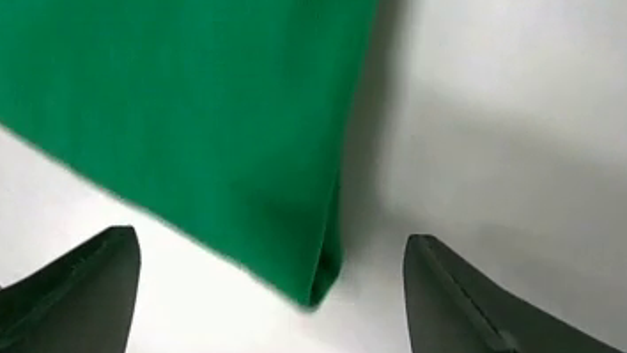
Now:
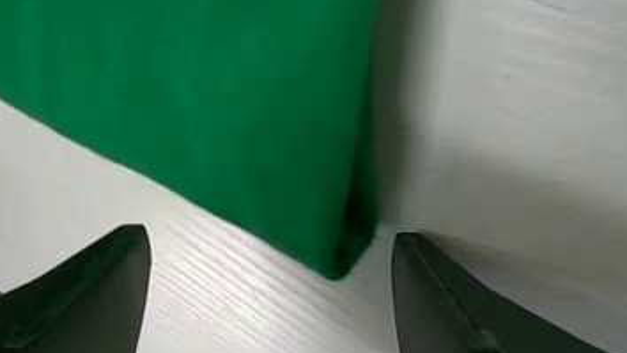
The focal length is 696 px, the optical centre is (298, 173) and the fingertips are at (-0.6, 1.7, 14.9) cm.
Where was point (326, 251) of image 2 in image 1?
[304, 286]
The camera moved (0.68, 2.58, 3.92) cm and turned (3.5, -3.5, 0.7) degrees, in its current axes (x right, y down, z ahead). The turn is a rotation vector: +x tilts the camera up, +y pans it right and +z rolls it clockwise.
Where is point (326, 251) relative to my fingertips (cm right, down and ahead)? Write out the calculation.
Same point in image 1: (304, 286)
Lens distortion: small
Without the rotation = (304, 286) rotated by (-3.5, 3.5, -0.7) degrees = (349, 330)
Shift in y = 330 - 251 = 79 px
Pixels from centre = 330 - 173 = 157 px
Depth = (focal length * move down - pixels from centre * move ahead) / shift = (696 * 2.58 - 157 * 3.92) / 79 = (1795.68 - 615.44) / 79 = 1180.24 / 79 = 14.9 cm
Right of the camera = (x - centre x) * depth / focal length = (326 - 298) * 14.9 / 696 = 0.6 cm
Down from the camera = (y - centre y) * depth / focal length = (251 - 173) * 14.9 / 696 = 1.7 cm
Offset = (right, down, depth) - fingertips = (0.6, 1.7, 14.9) - (-0.6, 1.7, 14.9) = (1.2, 0.0, 0.0) cm
Between the fingers? yes
